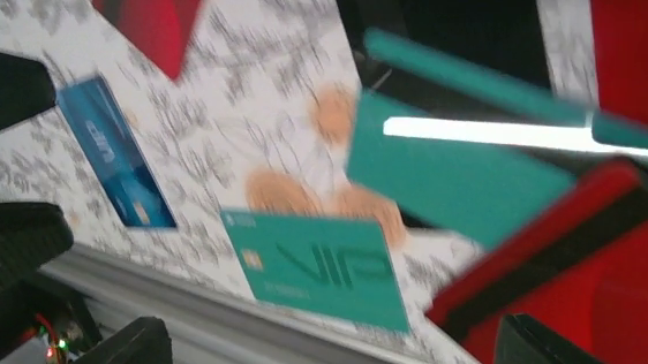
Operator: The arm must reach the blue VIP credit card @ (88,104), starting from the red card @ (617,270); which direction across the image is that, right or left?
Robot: left
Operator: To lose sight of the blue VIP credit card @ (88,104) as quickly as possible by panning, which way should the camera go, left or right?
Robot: right
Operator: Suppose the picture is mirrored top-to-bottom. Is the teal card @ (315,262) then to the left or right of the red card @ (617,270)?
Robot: left
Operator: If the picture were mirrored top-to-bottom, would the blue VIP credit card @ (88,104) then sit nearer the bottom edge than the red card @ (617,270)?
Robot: yes
